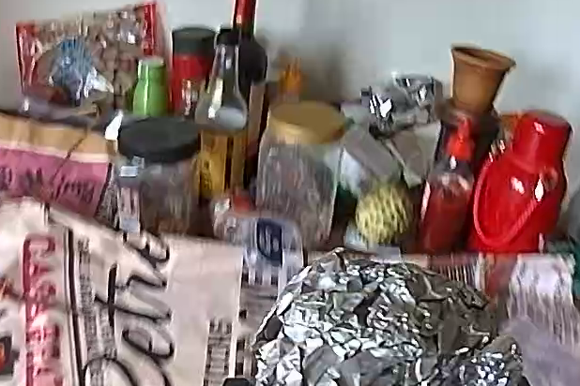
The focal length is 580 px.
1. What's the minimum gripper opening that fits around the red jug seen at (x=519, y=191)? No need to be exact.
about 10 cm
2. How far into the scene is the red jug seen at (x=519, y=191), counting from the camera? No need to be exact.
about 64 cm
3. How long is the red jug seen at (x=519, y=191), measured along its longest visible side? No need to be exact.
about 16 cm
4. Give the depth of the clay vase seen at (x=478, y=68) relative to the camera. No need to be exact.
about 67 cm
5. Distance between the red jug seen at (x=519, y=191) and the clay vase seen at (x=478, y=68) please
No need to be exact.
about 16 cm
